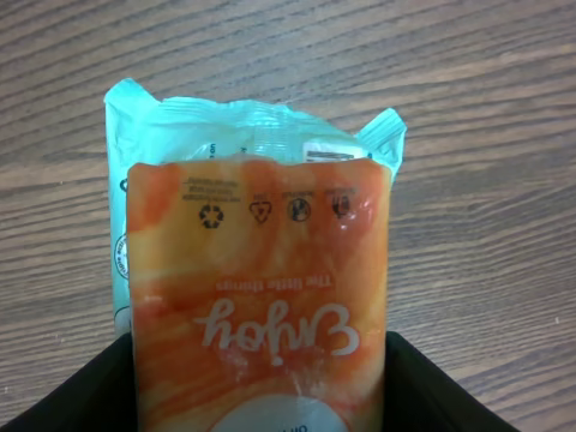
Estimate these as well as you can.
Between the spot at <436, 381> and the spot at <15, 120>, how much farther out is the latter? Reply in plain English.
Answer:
My estimate is 108mm.
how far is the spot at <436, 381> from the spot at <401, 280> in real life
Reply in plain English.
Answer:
They're about 142mm apart.
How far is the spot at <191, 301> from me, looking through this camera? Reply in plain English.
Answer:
I'd estimate 74mm.
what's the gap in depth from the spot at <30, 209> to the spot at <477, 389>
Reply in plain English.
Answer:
It's 37mm farther away.
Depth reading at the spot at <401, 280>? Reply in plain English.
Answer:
The spot at <401, 280> sits about 217mm away.
